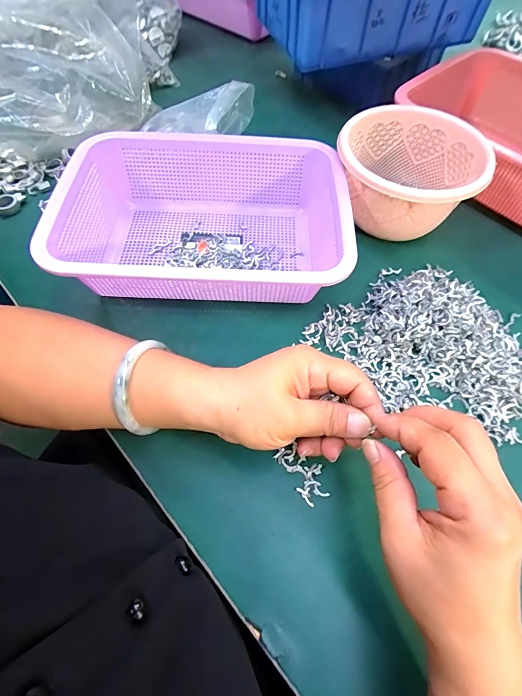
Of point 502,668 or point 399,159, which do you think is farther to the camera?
point 399,159

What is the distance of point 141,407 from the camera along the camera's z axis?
0.792 feet

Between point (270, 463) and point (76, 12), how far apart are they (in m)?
0.57

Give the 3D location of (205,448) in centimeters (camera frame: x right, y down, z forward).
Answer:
(-4.3, 7.8, 28.4)

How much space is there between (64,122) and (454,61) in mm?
513

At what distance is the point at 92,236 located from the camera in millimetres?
352

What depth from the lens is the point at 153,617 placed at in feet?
0.59

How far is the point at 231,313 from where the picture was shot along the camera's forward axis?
1.131 ft

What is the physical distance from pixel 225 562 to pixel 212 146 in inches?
14.90

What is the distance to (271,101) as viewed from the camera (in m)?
0.54

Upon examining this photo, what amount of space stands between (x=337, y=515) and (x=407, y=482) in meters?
0.09

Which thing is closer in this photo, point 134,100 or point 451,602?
point 451,602

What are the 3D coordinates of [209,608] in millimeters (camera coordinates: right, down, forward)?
(-30, 151, 216)

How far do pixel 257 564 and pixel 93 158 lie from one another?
0.40 m

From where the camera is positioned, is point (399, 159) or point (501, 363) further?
point (399, 159)

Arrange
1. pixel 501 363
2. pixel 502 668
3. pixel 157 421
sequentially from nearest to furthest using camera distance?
pixel 502 668, pixel 157 421, pixel 501 363

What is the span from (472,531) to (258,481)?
0.15 meters

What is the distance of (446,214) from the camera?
362 millimetres

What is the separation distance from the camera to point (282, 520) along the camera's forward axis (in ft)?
0.86

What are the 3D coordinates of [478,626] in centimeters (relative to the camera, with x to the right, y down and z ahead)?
(9.5, 12.1, 16.2)

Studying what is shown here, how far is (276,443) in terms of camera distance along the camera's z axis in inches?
8.78

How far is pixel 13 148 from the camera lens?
41.6 cm

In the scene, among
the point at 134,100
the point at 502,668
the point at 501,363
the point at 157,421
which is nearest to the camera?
the point at 502,668
